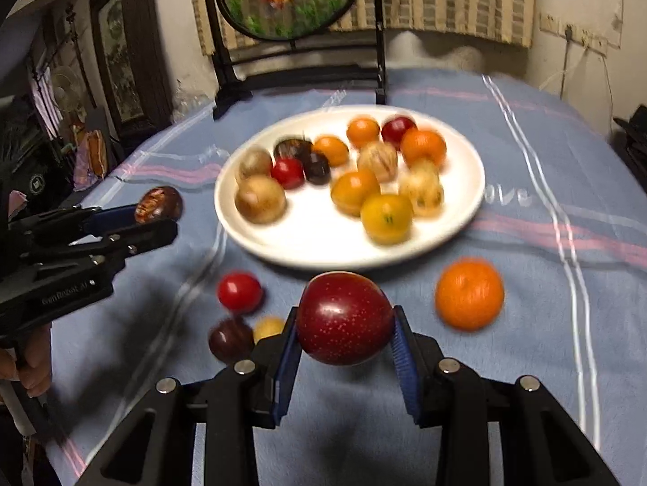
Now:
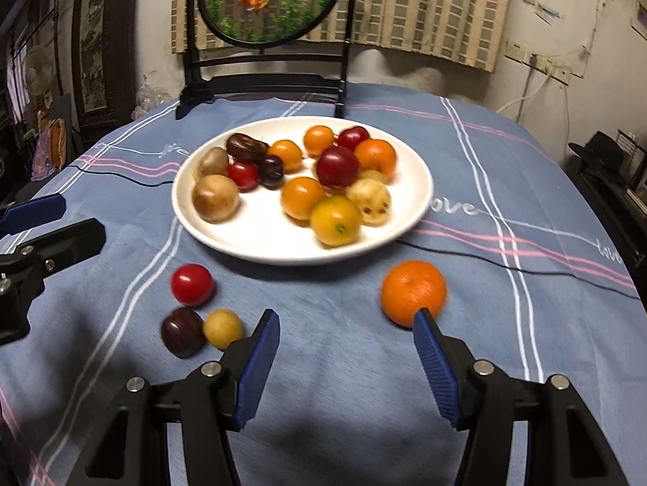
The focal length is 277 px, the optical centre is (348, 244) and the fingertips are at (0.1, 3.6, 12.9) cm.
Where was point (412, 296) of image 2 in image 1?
[467, 296]
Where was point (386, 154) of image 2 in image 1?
[434, 142]
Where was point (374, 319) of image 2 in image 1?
[429, 322]
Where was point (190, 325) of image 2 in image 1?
[238, 333]
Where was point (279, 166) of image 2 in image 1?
[324, 163]
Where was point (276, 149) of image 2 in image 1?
[319, 144]
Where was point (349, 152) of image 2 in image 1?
[395, 144]
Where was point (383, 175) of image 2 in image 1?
[433, 164]
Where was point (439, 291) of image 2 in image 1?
[496, 289]
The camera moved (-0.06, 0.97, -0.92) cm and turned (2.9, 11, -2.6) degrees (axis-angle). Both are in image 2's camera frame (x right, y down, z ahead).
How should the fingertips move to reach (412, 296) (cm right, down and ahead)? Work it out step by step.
Same point in image 1: (467, 296)
Lens distortion: too large to triangulate
Depth by eye ≈ 16.3 cm
Right of the camera ≈ 3.9 cm
Down from the camera ≈ 3.2 cm
From the fingertips = (right, down, depth) − fingertips = (3.9, 3.2, 16.3) − (0.1, 3.6, 12.9) = (3.8, -0.4, 3.4) cm
Would the fingertips close on that exact spot? no
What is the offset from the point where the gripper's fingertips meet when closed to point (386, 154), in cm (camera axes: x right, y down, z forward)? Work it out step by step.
Same point in image 1: (434, 142)
Lens distortion: too large to triangulate
Depth by eye ≈ 26.4 cm
Right of the camera ≈ 3.9 cm
Down from the camera ≈ -9.0 cm
From the fingertips = (right, down, depth) − fingertips = (3.9, -9.0, 26.4) − (0.1, 3.6, 12.9) = (3.8, -12.6, 13.5) cm
Would the fingertips close on that exact spot? no
